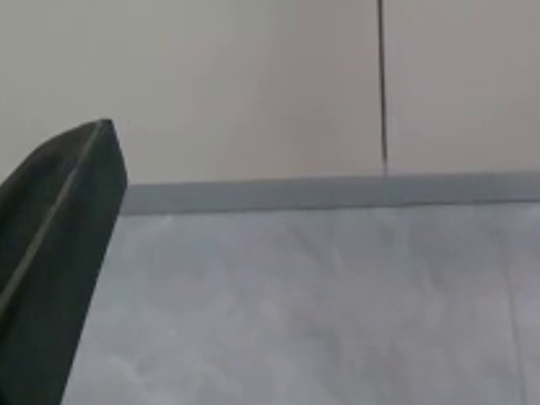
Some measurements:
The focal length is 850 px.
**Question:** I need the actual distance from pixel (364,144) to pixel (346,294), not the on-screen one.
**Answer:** Around 19.1 cm.

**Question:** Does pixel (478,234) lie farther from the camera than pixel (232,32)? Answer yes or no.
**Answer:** Yes.

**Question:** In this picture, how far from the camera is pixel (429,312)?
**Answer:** That's 87.2 cm.

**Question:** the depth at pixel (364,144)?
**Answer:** Around 78.4 cm.

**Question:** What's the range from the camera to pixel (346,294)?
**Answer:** It's 89.9 cm away.

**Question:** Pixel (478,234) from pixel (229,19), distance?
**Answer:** Roughly 40.6 cm in a straight line.

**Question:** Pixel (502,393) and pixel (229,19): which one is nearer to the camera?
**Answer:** Looks like pixel (229,19).

